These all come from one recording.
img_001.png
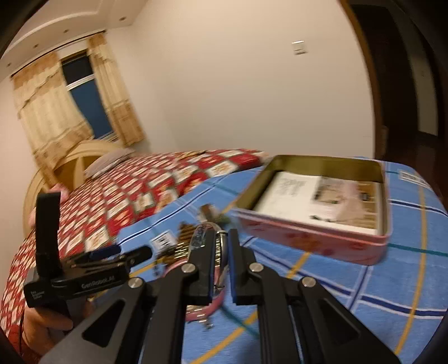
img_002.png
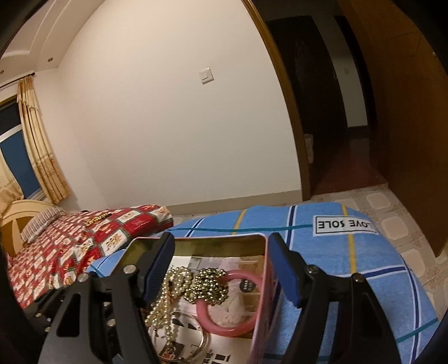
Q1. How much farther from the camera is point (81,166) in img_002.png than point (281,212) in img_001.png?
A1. 143.9 cm

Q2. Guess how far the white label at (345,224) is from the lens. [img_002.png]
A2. around 16.6 cm

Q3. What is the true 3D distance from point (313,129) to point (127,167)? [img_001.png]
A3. around 138.1 cm

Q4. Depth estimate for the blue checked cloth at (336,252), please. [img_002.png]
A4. around 14.3 cm

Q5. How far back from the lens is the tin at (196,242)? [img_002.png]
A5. around 19.6 cm

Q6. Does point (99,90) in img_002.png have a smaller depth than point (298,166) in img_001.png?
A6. no

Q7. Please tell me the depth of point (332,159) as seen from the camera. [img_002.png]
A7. around 162.8 cm

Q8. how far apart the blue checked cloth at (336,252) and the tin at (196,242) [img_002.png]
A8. around 16.1 cm

